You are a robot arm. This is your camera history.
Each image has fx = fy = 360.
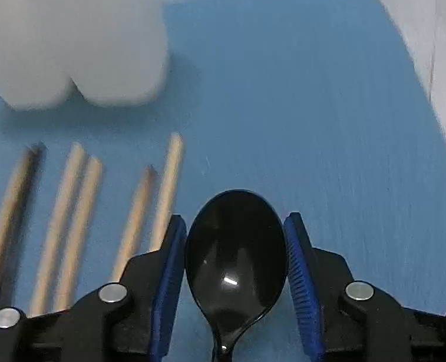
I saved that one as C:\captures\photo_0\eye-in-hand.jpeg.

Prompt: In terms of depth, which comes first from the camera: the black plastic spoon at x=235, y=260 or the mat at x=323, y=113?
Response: the black plastic spoon

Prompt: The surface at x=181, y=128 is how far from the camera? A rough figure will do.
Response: 22 centimeters

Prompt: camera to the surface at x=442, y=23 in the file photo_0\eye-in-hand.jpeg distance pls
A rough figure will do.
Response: 95 centimeters

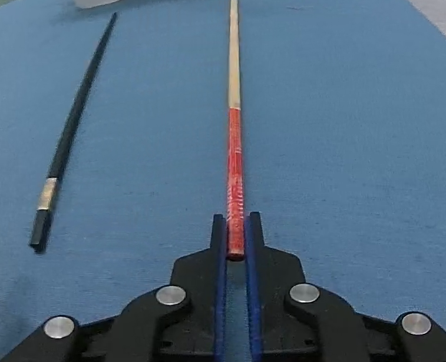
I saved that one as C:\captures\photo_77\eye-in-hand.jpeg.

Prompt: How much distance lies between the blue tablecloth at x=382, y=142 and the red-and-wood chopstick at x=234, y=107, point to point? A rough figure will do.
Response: 8 centimeters

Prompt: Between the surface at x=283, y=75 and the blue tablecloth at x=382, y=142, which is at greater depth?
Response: the surface at x=283, y=75

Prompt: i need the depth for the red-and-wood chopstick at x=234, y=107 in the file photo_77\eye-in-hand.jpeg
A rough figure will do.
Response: 18 centimeters

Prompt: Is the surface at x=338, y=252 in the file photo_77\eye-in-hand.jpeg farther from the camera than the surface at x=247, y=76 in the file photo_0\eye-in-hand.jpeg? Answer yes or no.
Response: no

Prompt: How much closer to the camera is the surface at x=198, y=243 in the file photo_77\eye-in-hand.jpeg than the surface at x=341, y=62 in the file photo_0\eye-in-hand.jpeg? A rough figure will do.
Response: 9 centimeters

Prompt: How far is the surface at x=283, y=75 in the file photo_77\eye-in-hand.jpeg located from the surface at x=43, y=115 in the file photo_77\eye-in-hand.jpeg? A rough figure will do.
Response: 16 centimeters

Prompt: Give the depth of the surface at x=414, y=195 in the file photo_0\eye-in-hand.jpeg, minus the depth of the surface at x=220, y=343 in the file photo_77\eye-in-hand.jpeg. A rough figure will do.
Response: 11 centimeters

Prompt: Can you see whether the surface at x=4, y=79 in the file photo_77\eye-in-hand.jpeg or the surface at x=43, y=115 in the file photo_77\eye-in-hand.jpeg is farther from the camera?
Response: the surface at x=4, y=79 in the file photo_77\eye-in-hand.jpeg

